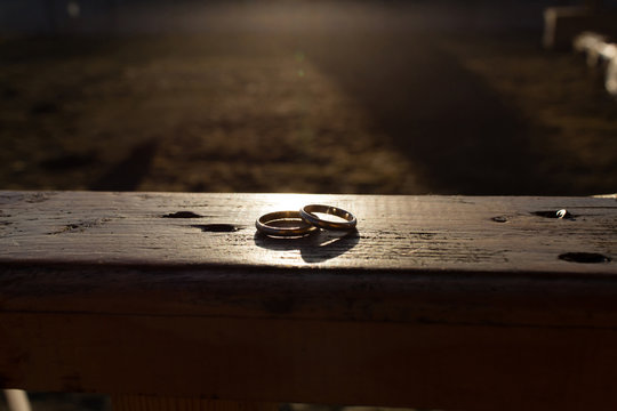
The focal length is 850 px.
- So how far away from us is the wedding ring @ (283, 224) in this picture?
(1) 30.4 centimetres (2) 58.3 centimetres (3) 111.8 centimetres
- 1
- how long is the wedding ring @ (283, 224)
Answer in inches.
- 0.9 inches.
